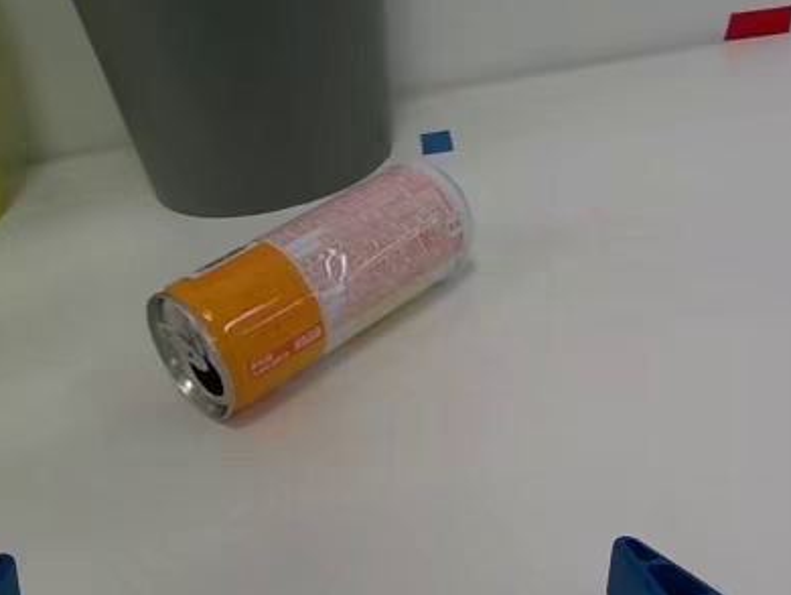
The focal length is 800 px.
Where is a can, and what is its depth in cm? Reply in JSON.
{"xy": [238, 329], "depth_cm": 27.3}
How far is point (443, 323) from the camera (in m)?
0.328
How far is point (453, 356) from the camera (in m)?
0.307
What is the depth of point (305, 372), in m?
0.316
